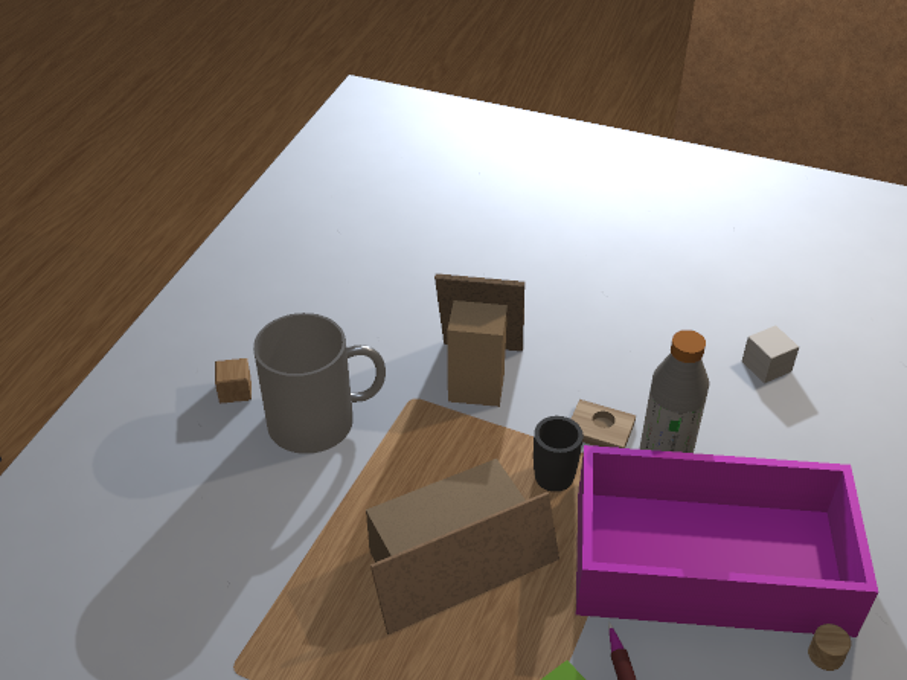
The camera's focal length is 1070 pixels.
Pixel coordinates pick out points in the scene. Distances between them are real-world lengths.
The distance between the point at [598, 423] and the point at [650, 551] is 7 inches.
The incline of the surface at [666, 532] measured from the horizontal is 0 degrees.
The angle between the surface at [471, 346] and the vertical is 0 degrees.
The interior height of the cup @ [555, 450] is 2 inches.
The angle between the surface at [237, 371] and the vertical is 89 degrees.
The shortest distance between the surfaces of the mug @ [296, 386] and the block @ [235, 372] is 1 inch.
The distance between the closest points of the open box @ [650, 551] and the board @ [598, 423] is 2 inches.
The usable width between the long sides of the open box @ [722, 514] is 5 inches.
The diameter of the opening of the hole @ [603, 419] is 1 inch.
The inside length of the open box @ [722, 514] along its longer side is 9 inches.
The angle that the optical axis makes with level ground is 43 degrees.
